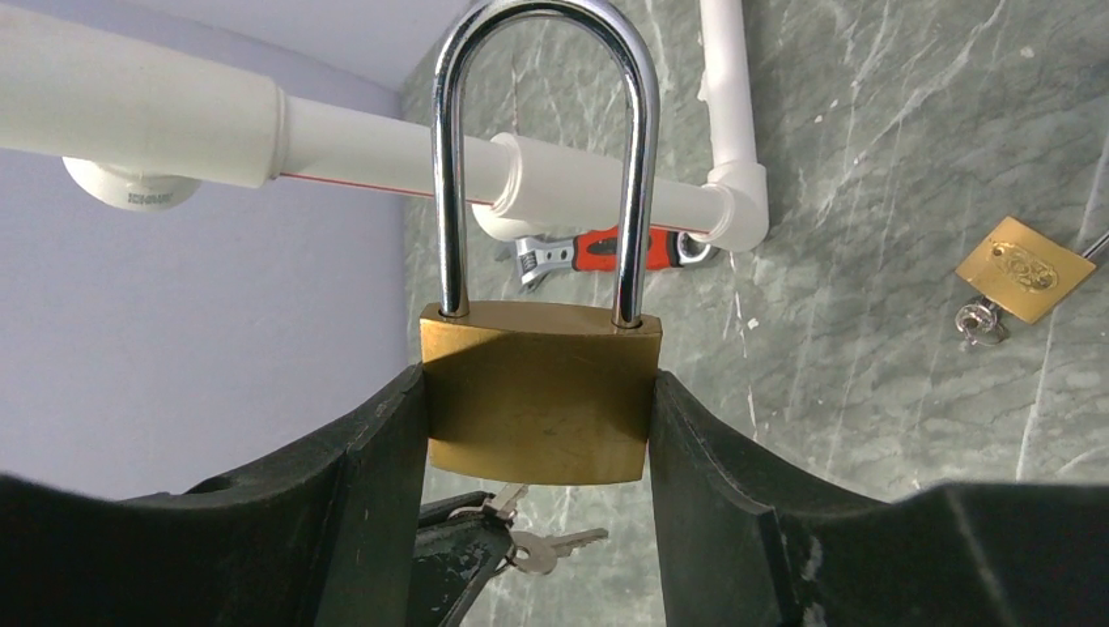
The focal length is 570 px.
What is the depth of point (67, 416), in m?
0.54
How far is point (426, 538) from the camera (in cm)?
16.2
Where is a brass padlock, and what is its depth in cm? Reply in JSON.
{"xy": [540, 369], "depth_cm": 13.2}
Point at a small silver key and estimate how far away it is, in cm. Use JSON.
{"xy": [540, 551], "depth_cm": 18.4}
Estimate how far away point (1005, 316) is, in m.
0.24
